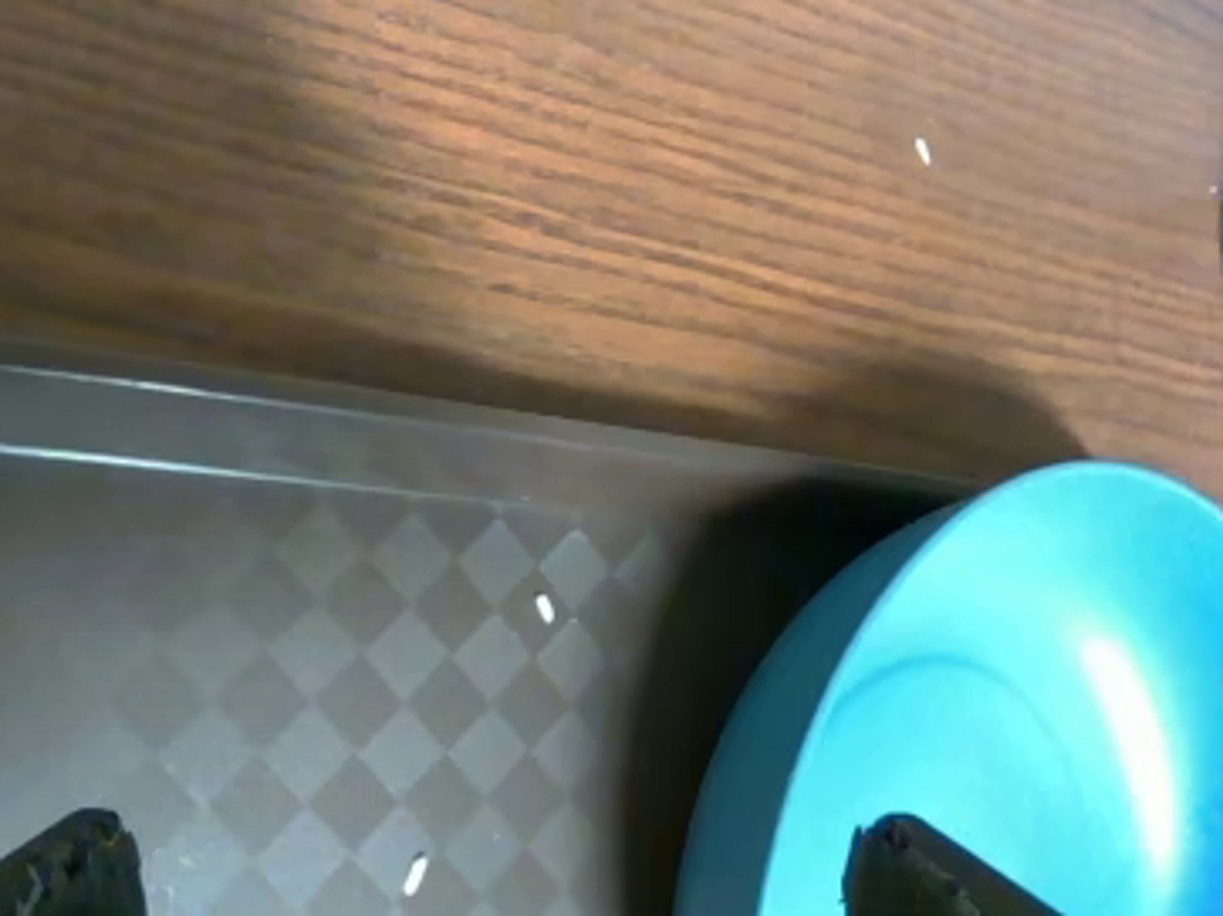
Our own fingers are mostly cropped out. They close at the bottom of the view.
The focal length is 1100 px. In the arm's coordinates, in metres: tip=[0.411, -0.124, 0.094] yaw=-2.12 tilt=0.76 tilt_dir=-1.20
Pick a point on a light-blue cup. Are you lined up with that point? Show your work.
Light-blue cup: at (1042, 684)
Spot straight below the gripper: (184, 749)
Gap right in the image ≈ 0.214 m
Gap up in the image ≈ 0.007 m
Image right, in the arm's axes = (cos(yaw), sin(yaw)) = (cos(-2.12), sin(-2.12)) = (-0.522, -0.853)
Image up, in the arm's axes = (-sin(yaw), cos(yaw)) = (0.853, -0.522)
Move = gap right × image right + gap up × image up = 0.214 × (-0.522, -0.853) + 0.007 × (0.853, -0.522) = (-0.106, -0.186) m
Goal = tip + move = (0.411, -0.124) + (-0.106, -0.186) = (0.305, -0.310) m
Distance to move = √((-0.106)² + (-0.186)²) = 0.214 m
Lined up (within 0.02 m)? 0.214 ≥ 0.02, so no
